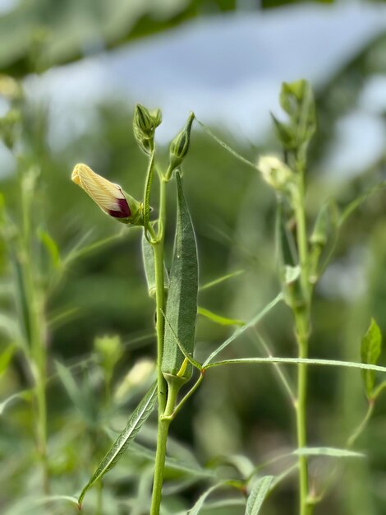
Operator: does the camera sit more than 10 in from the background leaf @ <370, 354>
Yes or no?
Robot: yes
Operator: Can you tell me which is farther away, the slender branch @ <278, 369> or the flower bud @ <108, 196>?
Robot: the slender branch
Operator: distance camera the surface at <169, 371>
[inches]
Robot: 26.3 in
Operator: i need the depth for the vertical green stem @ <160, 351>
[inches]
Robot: 26.2 in
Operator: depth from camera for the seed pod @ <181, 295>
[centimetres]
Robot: 67.1 cm
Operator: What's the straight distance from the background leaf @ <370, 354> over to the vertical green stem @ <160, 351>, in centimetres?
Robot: 17.7 cm
